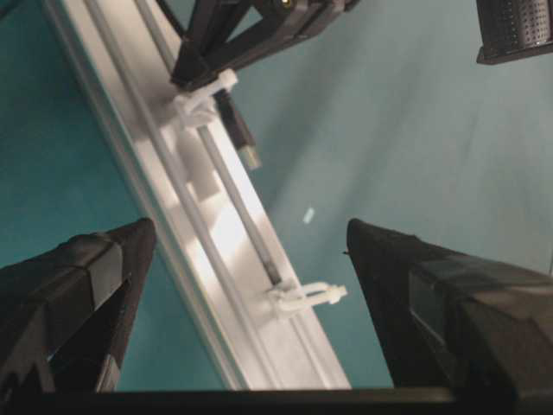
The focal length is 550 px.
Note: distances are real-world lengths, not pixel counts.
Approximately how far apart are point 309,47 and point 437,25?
0.17 metres

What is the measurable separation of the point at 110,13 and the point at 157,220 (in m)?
0.12

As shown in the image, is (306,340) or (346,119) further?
(346,119)

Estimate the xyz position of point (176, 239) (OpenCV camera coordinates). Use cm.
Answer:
(-4.7, 2.0, 29.3)

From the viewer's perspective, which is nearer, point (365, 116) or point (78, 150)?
point (78, 150)

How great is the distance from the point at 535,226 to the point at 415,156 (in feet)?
0.51

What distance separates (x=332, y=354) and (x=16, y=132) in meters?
0.22

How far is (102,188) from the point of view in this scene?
0.31 meters

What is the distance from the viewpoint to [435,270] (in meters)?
0.11

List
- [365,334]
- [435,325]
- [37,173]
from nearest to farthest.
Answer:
[435,325]
[37,173]
[365,334]

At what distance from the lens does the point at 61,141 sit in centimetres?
30.6

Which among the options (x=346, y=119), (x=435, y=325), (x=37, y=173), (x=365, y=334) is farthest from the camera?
(x=346, y=119)

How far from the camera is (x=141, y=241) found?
0.15 m

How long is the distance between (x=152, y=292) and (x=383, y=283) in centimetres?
19.8

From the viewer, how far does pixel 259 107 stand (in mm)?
385

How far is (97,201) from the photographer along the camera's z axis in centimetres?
30.6

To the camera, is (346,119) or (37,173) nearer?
(37,173)

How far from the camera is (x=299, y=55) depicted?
0.42 m

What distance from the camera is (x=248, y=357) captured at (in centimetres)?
29.5

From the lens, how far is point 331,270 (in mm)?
377

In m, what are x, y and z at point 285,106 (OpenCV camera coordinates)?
(0.016, -0.069, 0.398)

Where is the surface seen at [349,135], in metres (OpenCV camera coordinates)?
(0.067, -0.051, 0.424)

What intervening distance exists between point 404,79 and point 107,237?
1.308 feet
